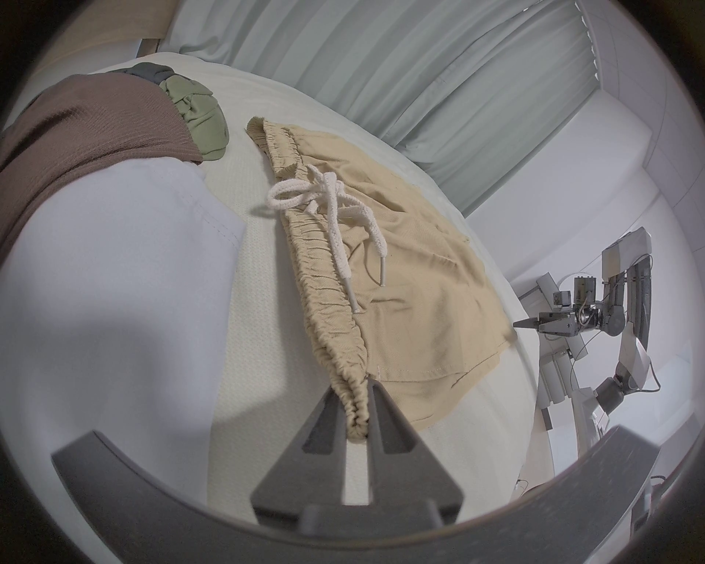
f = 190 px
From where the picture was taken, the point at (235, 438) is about 5.4 cm away.
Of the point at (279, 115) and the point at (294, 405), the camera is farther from the point at (279, 115).
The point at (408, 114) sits 92.4 cm from the camera.
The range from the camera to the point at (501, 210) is 163.8 cm.
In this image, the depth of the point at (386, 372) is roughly 10.7 cm.
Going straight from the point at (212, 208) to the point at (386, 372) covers 13.7 cm.
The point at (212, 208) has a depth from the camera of 8.5 cm.
